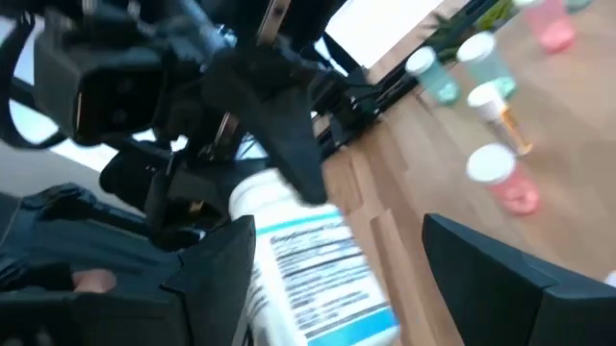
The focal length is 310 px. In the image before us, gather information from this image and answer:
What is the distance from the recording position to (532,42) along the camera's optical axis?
0.932ft

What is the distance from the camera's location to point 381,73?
2.306ft

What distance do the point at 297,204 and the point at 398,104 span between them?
1.736ft

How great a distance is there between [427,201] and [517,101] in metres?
0.22

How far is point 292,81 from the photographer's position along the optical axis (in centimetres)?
17.6

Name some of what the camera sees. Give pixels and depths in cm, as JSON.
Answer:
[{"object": "white bottle", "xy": [308, 264], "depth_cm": 12.1}]

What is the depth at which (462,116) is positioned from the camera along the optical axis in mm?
302

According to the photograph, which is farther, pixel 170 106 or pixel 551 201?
pixel 551 201

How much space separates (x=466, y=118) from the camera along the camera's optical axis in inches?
11.75

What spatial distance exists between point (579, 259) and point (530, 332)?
0.570ft

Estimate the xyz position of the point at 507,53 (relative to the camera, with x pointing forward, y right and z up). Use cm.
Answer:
(29.9, 18.7, 11.7)

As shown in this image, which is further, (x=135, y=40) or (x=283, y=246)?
(x=135, y=40)

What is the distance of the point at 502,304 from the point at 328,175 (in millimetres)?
608

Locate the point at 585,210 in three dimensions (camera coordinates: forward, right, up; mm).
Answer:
(196, 173, -23)

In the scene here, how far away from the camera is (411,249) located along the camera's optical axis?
0.45 m

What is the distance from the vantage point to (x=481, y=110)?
0.21 m

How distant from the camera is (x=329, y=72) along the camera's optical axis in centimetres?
62.5

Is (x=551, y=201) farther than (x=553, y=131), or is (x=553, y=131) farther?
(x=553, y=131)
